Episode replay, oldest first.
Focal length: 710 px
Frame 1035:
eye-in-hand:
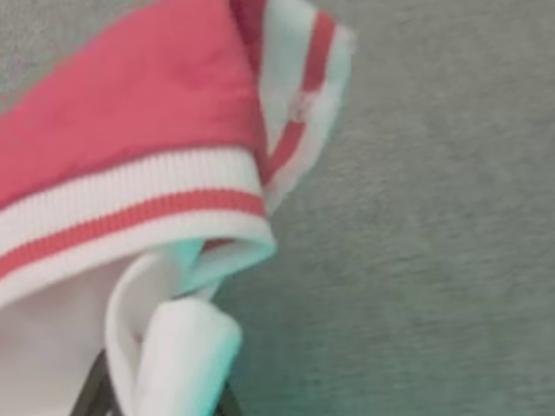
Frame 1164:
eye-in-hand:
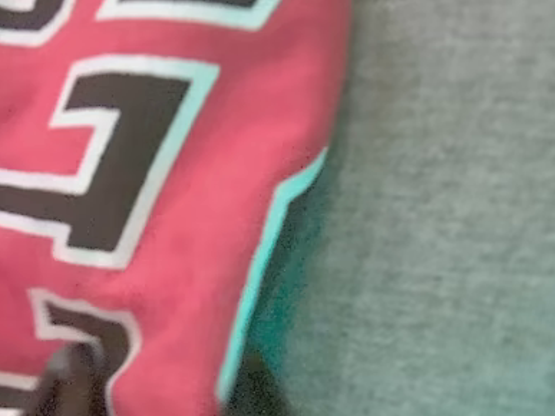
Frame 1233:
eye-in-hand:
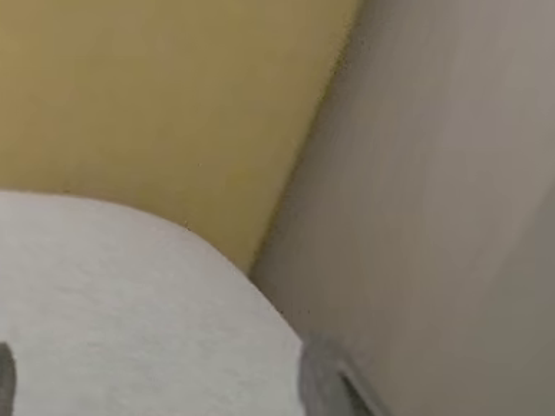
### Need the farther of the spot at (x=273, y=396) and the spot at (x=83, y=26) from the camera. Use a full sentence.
Comparing the spot at (x=83, y=26) and the spot at (x=273, y=396), the more distant object is the spot at (x=83, y=26).

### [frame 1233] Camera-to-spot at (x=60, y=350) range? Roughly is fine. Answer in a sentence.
The distance between the camera and the spot at (x=60, y=350) comes out to 28 centimeters.

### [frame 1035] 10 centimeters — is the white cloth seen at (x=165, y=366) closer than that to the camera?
Yes

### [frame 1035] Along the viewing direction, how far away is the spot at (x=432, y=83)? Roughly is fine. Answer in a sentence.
The distance between the camera and the spot at (x=432, y=83) comes out to 19 centimeters.

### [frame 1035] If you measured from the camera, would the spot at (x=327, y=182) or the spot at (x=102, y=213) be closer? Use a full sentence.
Of the spot at (x=327, y=182) and the spot at (x=102, y=213), the lower depth value goes to the spot at (x=102, y=213).

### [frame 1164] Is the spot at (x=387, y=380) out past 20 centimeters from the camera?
No

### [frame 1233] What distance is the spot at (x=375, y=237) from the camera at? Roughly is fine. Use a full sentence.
The camera sees the spot at (x=375, y=237) at a depth of 54 centimeters.

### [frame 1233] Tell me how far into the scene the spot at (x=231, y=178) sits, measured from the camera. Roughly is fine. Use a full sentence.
The camera is separated from the spot at (x=231, y=178) by 59 centimeters.

